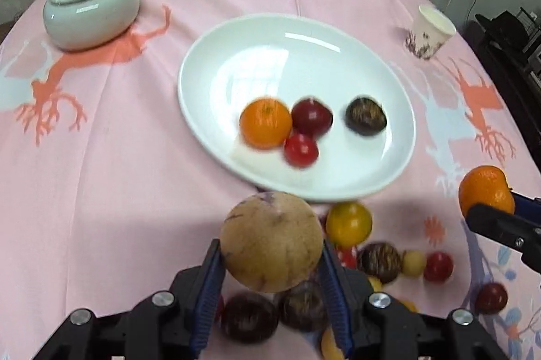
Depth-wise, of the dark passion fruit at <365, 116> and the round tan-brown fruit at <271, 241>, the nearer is the round tan-brown fruit.
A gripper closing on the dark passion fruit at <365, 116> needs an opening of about 4.5 cm.
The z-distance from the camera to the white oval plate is 31.0 cm.
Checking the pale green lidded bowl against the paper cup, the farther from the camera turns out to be the paper cup.
